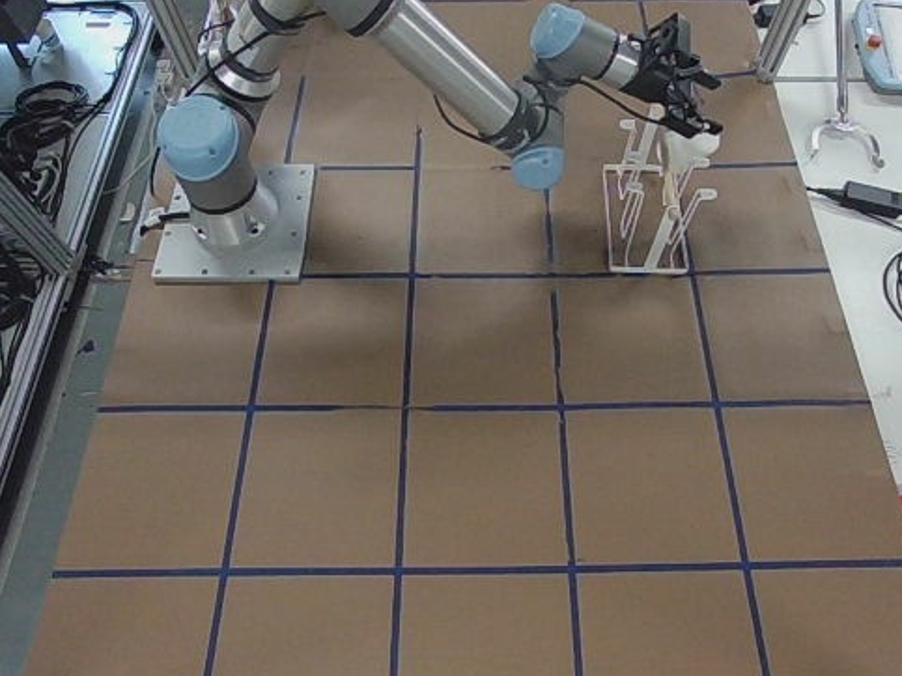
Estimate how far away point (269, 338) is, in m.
1.125
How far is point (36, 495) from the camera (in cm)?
181.5
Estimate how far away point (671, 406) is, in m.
1.059
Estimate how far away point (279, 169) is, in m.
1.285
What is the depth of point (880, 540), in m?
0.957
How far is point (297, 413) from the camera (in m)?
1.061
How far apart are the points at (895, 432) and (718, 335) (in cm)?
32.6
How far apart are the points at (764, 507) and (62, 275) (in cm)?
190.8
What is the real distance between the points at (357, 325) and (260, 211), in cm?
25.8
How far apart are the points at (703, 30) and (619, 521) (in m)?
1.078
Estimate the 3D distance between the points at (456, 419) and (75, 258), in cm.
152.9
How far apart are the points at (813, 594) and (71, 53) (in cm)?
273.2
